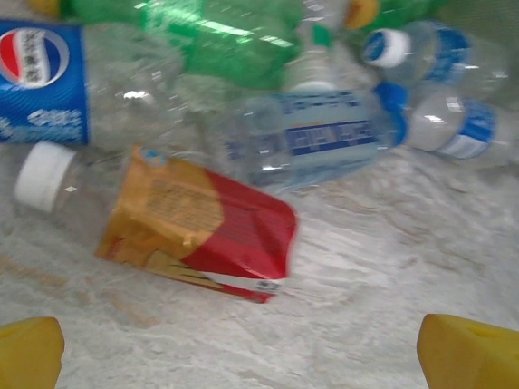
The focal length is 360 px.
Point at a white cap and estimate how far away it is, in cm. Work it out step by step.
Location: (41, 177)
Opposite edges: (30, 205), (55, 144)
Apparent size = √((55 - 30)² + (205 - 144)²) = 66 px
Physical size ≈ 2.9 cm
Distance = focal length · physical size / apparent size = 360 · 2.9 / 66 = 15.8 cm
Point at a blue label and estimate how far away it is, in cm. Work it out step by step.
Location: (28, 62)
Opposite edges: (32, 22), (32, 141)
Apparent size = 141 - 22 = 119 px
Physical size ≈ 5.1 cm
Distance = focal length · physical size / apparent size = 360 · 5.1 / 119 = 15.4 cm
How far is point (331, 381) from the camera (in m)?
0.24
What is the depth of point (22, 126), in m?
0.15
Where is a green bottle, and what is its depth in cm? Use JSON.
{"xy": [234, 32], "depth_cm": 21.3}
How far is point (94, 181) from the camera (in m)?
0.15
